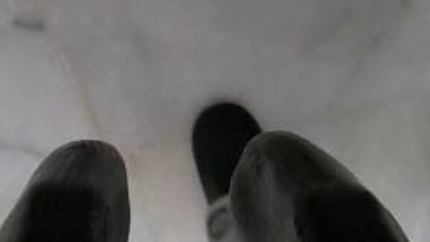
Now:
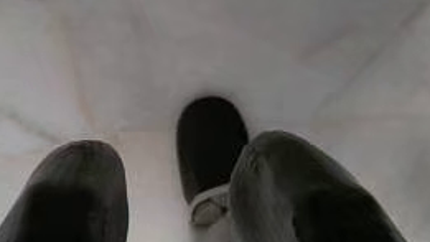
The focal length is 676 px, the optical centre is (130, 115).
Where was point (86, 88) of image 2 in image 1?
[97, 112]
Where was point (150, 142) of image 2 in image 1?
[167, 156]
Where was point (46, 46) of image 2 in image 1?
[52, 77]
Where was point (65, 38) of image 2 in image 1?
[69, 67]
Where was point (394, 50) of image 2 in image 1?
[397, 30]
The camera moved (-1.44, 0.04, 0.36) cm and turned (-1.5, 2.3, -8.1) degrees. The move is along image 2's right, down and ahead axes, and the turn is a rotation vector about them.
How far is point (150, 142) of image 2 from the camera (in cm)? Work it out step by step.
Match in image 1: (167, 156)
Lens distortion: small
With the camera's turn undone = (167, 156) rotated by (1.5, -2.3, 8.1) degrees = (135, 141)
Disparity in x = 135 - 150 = -15 px
Pixels from centre = 135 - 130 = 5 px
Depth = (focal length * move right - pixels from centre * move ahead) / disparity = (676 * (-1.44) - 5 * 0.36) / (-15) = (-973.44 - 1.8) / (-15) = -975.24 / (-15) = 65.0 cm
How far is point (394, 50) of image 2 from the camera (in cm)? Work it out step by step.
Match in image 1: (397, 30)
Lens distortion: small
With the camera's turn undone = (397, 30) rotated by (1.5, -2.3, 8.1) degrees = (377, 50)
Disparity in x = 377 - 394 = -17 px
Pixels from centre = 377 - 130 = 247 px
Depth = (focal length * move right - pixels from centre * move ahead) / disparity = (676 * (-1.44) - 247 * 0.36) / (-17) = (-973.44 - 88.92) / (-17) = -1062.36 / (-17) = 62.5 cm
